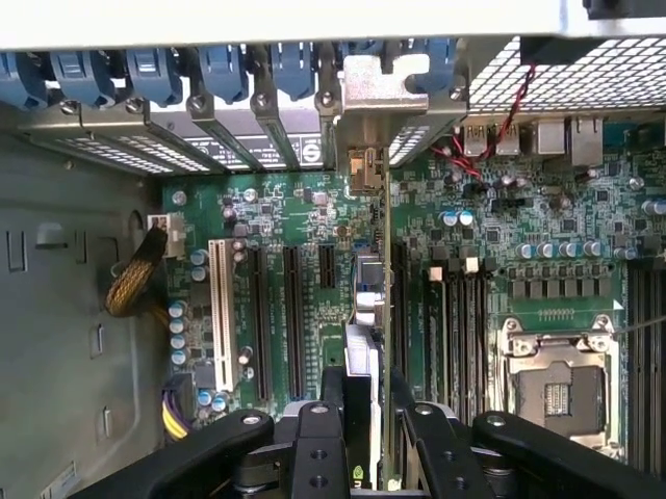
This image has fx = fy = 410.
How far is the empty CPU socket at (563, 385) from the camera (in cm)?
25.5
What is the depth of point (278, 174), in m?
0.237
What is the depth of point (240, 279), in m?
0.238
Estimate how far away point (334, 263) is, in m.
0.236
